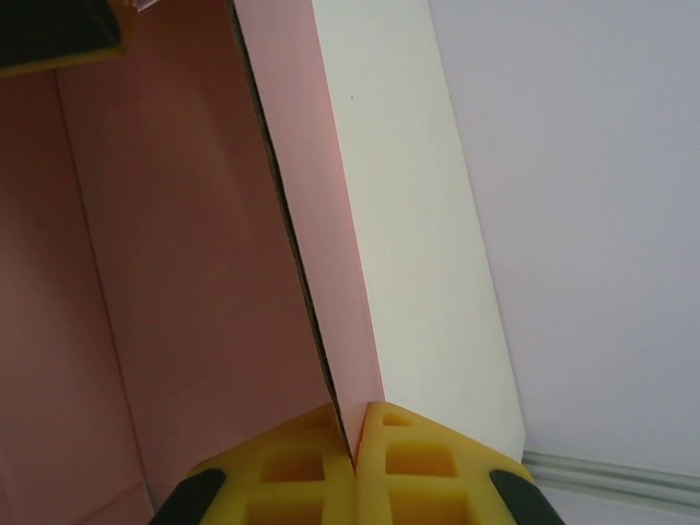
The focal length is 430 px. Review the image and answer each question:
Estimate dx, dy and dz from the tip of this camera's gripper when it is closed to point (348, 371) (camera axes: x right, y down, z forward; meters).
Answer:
(-0.002, -0.016, -0.018)

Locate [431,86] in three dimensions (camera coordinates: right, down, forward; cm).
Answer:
(8.0, -17.8, 43.3)

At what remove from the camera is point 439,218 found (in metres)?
0.421

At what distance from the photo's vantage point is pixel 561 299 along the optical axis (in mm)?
519

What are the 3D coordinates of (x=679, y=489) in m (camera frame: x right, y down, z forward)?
(0.410, 0.285, 0.531)

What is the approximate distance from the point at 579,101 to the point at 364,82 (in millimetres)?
234

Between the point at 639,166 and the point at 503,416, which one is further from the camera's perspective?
the point at 503,416

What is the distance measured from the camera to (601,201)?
44.6 centimetres

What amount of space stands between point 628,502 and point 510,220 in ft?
1.398

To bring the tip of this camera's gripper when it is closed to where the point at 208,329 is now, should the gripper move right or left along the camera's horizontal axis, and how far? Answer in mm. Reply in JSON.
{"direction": "left", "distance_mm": 47}

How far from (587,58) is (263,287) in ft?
1.355

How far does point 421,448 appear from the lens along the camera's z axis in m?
0.072

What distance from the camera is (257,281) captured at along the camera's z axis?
0.418 feet

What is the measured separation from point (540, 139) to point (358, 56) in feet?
0.779

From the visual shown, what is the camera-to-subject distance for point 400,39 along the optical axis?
0.379 m

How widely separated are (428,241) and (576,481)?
472mm

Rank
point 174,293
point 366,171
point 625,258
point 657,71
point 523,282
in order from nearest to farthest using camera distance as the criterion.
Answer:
point 174,293, point 366,171, point 657,71, point 625,258, point 523,282

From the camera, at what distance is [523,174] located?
1.553 ft

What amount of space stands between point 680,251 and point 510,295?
18.8cm

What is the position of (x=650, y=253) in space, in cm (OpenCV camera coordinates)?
(31.2, -0.9, 44.3)

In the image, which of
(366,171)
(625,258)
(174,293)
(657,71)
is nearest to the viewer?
(174,293)

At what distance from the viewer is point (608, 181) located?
43.3 cm

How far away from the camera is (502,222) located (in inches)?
20.21

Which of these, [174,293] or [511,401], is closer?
[174,293]

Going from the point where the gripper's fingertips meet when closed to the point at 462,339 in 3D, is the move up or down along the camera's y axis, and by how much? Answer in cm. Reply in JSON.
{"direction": "down", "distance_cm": 4.5}

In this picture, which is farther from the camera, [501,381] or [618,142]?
[501,381]

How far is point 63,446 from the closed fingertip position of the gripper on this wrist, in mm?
107
